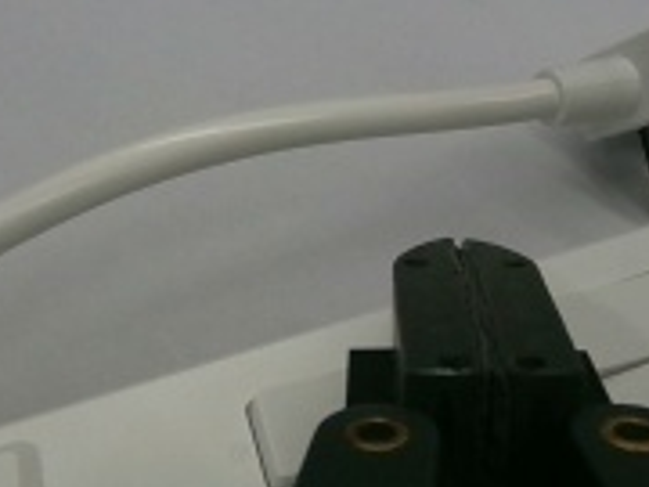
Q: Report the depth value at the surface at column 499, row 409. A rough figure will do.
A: 74 mm.
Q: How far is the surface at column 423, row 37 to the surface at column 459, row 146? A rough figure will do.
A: 37 mm.
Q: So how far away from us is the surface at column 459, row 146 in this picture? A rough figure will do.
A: 171 mm.
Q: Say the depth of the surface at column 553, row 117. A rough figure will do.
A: 138 mm.
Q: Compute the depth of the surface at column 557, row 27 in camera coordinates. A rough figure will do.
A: 192 mm.
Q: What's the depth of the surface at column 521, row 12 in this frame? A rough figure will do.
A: 196 mm.
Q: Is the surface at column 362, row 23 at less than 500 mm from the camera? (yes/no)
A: Yes.
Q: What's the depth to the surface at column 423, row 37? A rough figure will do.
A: 193 mm.
